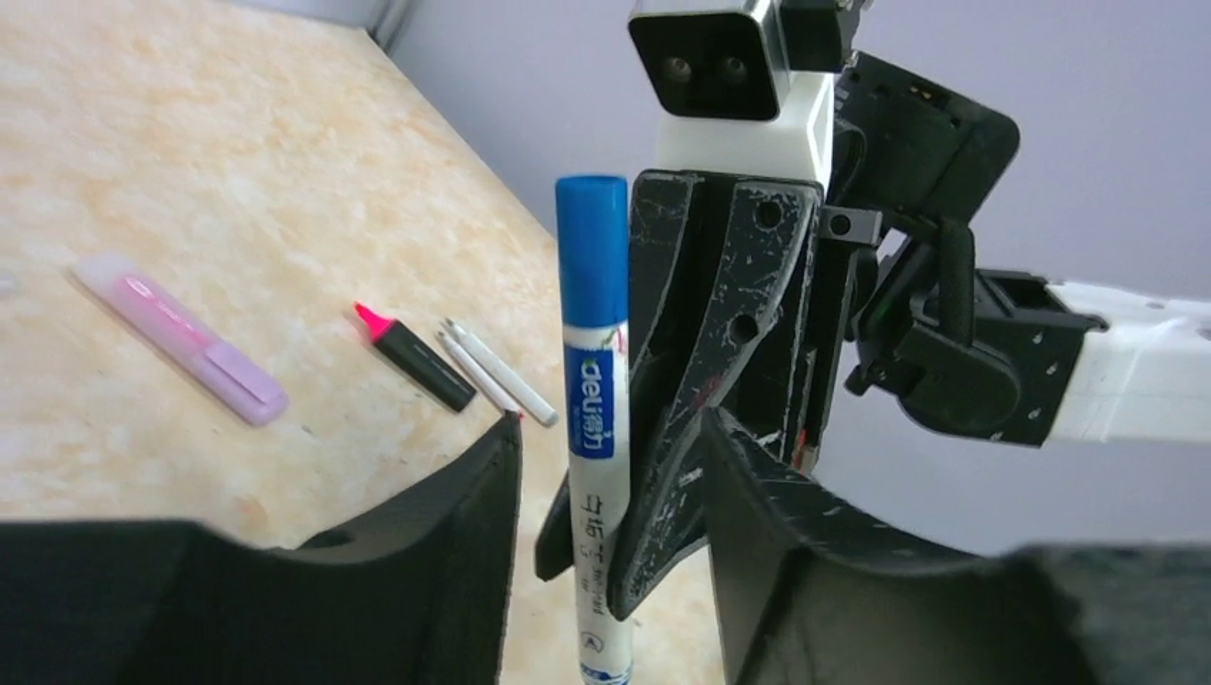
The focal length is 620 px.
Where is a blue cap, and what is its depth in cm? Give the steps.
Location: (590, 196)
Edges: (591, 176), (591, 327)
Size in pixels = 327 − 176 = 151 px
Actual size ≈ 3.1 cm
Distance = focal length × actual size / size in pixels = 620 × 3.1 / 151 = 12.7 cm
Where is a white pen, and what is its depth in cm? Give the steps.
Location: (540, 410)
Edges: (448, 318), (553, 423)
Size in pixels = √((553 − 448)² + (423 − 318)²) = 148 px
Actual size ≈ 11.3 cm
Distance = focal length × actual size / size in pixels = 620 × 11.3 / 148 = 47.3 cm
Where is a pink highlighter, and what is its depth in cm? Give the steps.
Location: (107, 271)
Edges: (88, 258), (277, 414)
Size in pixels = √((277 − 88)² + (414 − 258)²) = 245 px
Actual size ≈ 12.5 cm
Distance = focal length × actual size / size in pixels = 620 × 12.5 / 245 = 31.6 cm
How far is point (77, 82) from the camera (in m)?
0.387
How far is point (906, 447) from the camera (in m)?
0.652
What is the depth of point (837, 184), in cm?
23.6
